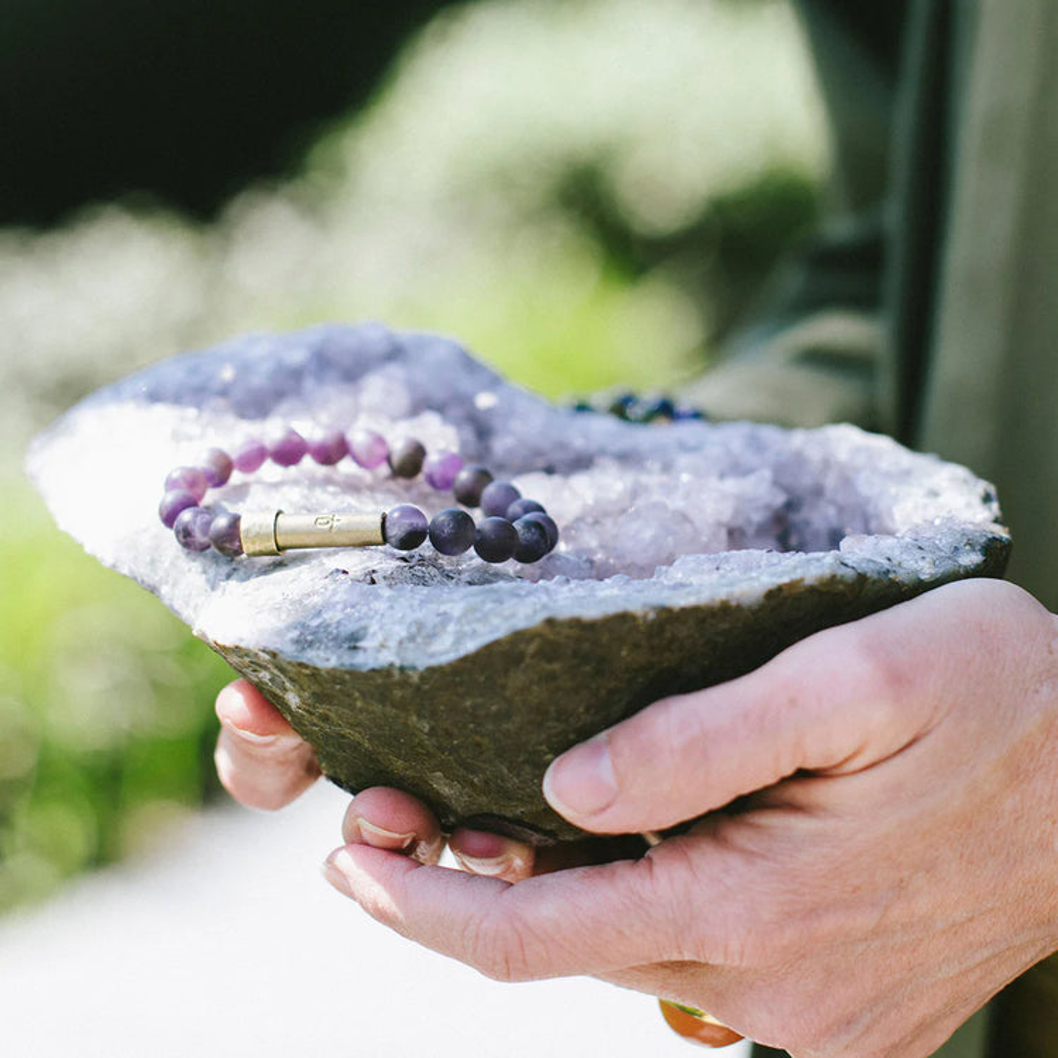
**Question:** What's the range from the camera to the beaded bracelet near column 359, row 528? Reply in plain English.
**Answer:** It's roughly 28.0 cm from the lens.

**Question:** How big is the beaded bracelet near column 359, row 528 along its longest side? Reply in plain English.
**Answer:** I make the beaded bracelet near column 359, row 528 about 6.9 cm.

